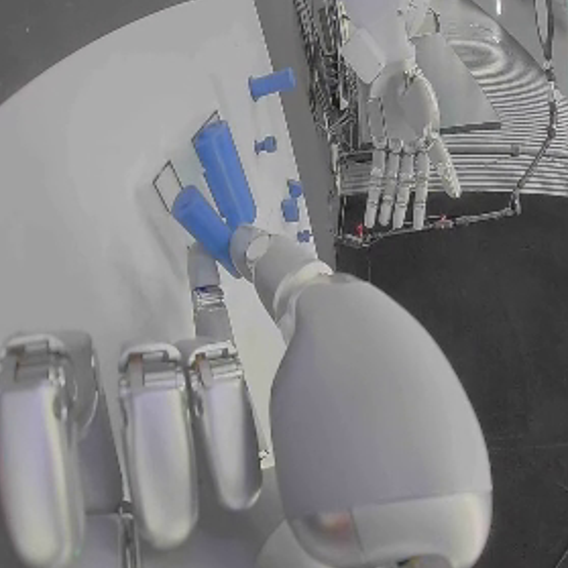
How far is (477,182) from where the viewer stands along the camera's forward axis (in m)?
0.862

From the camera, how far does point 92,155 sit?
0.356 feet

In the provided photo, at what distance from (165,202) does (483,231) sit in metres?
1.182

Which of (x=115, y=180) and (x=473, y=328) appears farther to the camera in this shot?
(x=473, y=328)

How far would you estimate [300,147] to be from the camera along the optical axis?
45.3 cm

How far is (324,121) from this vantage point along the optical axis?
642 mm

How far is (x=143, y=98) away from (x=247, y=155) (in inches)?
4.90

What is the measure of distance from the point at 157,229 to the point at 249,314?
0.124m

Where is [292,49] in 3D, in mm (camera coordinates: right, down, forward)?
(17, -341, 437)

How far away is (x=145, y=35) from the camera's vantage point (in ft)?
0.440

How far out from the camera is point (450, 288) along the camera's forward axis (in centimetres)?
95.2

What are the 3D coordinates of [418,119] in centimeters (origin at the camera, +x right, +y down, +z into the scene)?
(16.1, -16.0, 28.9)

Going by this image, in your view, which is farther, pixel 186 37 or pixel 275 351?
pixel 275 351

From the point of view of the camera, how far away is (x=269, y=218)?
0.299 meters

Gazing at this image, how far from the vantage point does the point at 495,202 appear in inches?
33.03

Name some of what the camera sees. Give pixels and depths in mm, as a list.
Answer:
- block [226, 151]: 167 mm
- board [39, 224]: 85 mm

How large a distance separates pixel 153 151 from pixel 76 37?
6.9 centimetres

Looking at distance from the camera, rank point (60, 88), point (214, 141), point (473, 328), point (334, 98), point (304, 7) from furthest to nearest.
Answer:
point (473, 328) → point (334, 98) → point (304, 7) → point (214, 141) → point (60, 88)
